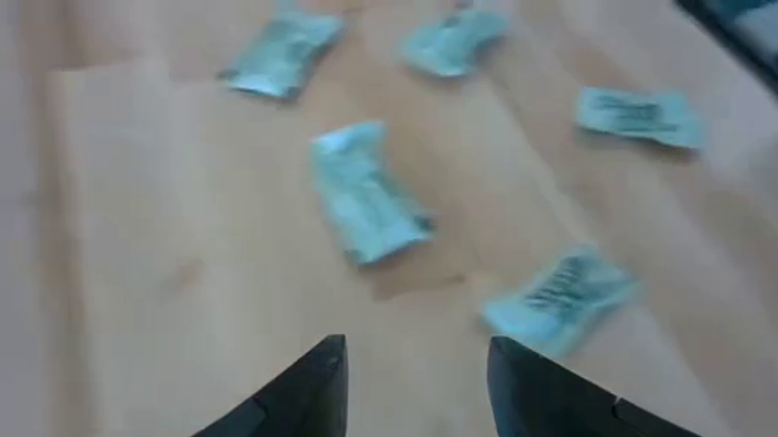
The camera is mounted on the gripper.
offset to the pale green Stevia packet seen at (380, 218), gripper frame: 0.009 meters to the left, then 0.016 meters up, then 0.068 meters forward
